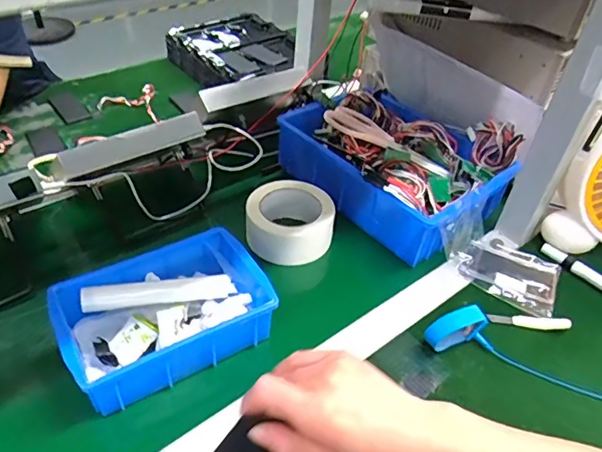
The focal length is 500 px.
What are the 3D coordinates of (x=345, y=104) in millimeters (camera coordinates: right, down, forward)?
(68, -187, 765)

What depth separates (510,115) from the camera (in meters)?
0.65

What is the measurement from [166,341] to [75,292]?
108mm

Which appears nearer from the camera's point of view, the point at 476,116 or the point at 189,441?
the point at 189,441

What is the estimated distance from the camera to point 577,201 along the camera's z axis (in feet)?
2.09

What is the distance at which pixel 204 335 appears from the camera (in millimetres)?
482

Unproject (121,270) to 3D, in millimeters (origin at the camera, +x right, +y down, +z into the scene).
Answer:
(-194, 48, 533)

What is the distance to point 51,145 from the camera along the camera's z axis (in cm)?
77.7

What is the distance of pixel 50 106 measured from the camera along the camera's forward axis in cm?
85.5

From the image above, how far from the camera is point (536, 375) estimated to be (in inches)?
20.70

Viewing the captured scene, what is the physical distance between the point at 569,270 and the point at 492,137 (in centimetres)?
19.9

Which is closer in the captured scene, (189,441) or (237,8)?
(189,441)

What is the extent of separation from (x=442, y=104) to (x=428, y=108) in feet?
0.13

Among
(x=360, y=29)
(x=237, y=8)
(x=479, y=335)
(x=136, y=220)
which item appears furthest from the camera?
(x=237, y=8)

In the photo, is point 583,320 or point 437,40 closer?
point 583,320

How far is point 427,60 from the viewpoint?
70.0 cm

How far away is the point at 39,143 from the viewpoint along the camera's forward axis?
0.78m

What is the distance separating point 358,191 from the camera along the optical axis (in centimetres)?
66.2

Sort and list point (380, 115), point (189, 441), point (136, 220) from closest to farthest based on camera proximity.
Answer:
1. point (189, 441)
2. point (136, 220)
3. point (380, 115)

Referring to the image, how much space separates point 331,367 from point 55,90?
2.644ft

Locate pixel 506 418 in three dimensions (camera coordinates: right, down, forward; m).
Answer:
(0.204, 0.191, 0.501)

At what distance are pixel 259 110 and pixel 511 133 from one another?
0.36 metres

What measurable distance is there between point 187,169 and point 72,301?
251 mm
